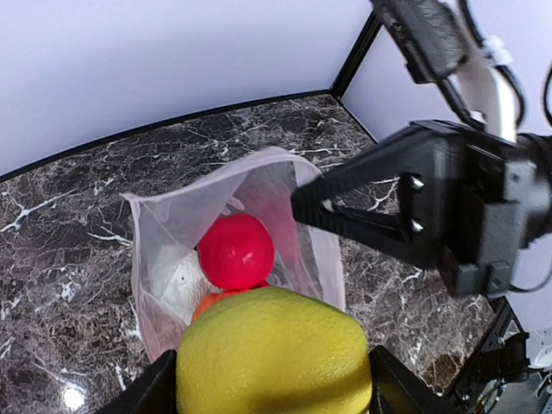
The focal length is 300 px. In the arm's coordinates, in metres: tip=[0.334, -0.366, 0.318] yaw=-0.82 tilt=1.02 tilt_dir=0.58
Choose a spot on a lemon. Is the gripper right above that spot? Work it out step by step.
Lemon: at (269, 349)
Spot straight below the gripper: (275, 364)
Error right in the picture ≈ -0.008 m
Error up in the picture ≈ 0.003 m
Picture right, in the arm's axes = (cos(yaw), sin(yaw)) = (cos(-0.82), sin(-0.82)) = (0.682, -0.731)
Picture up, in the arm's axes = (-sin(yaw), cos(yaw)) = (0.731, 0.682)
Move = error right × picture right + error up × picture up = -0.008 × (0.682, -0.731) + 0.003 × (0.731, 0.682) = (-0.003, 0.008) m
New position = tip + move = (0.334, -0.366) + (-0.003, 0.008) = (0.331, -0.358) m
Length of the move = √((-0.003)² + 0.008²) = 0.009 m
Lined up (within 0.02 m)? 0.009 < 0.02, so yes
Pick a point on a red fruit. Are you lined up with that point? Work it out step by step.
Red fruit: at (236, 247)
Spot straight below the gripper: (275, 364)
Error right in the picture ≈ 0.004 m
Error up in the picture ≈ 0.108 m
Picture right, in the arm's axes = (cos(yaw), sin(yaw)) = (cos(-0.82), sin(-0.82)) = (0.682, -0.731)
Picture up, in the arm's axes = (-sin(yaw), cos(yaw)) = (0.731, 0.682)
Move = error right × picture right + error up × picture up = 0.004 × (0.682, -0.731) + 0.108 × (0.731, 0.682) = (0.082, 0.071) m
New position = tip + move = (0.334, -0.366) + (0.082, 0.071) = (0.416, -0.295) m
Length of the move = √(0.082² + 0.071²) = 0.108 m
Lined up (within 0.02 m)? 0.108 ≥ 0.02, so no
